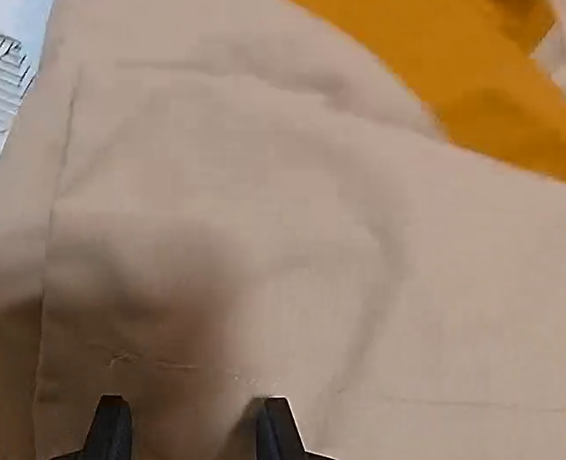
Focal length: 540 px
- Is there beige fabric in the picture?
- Yes, beige fabric fills most of the picture.
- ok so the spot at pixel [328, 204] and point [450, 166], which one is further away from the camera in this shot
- Point [450, 166].
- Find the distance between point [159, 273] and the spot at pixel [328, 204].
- 4.8 cm.
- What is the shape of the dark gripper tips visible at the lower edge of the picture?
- Narrow and tapered
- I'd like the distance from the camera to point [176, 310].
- 12.0 cm.
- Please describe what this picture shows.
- The picture shows beige fabric with seams and soft creases, an orange-yellow area at the upper right, and two dark gripper tips at the bottom edge.
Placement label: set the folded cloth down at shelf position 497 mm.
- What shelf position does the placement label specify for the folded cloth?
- The label specifies a shelf position of 497 mm.
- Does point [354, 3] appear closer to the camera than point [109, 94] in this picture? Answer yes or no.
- No.
